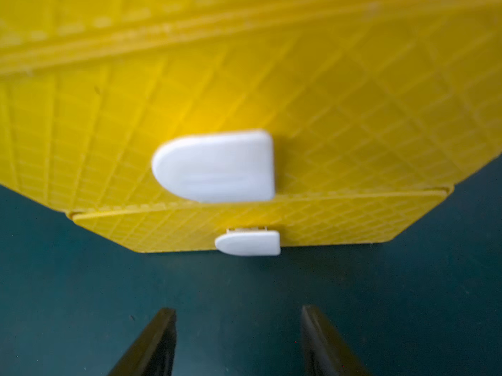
How far left or right of the fingertips is the smooth white plastic tab handle at (216,168)? In cm, please. Answer in a sentence.

The lateral shift required before the jaws line up with the smooth white plastic tab handle at (216,168) is 0.8 cm left.

how far left or right do the fingers have to go to be in line with the bottom drawer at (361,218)
In cm, please. Answer in a sentence.

The horizontal offset in the image from the tool tip to the bottom drawer is 6.3 cm right.

Determine if the end effector, advanced 9 cm along its pointing direction, would still be short of the bottom drawer.

nope

wrist camera: gripper needs up or down to point at the bottom drawer? Answer in a sentence.

In the camera picture, the vertical way to aim at the bottom drawer is up.

How much higher or lower than the tool line is the smooth white plastic tab handle at (216,168), as seen by the wrist camera? In cm, please. Answer in a sentence.

From the hand camera's perspective, the smooth white plastic tab handle at (216,168) is offset from the gripper centerline by 6.2 cm up.

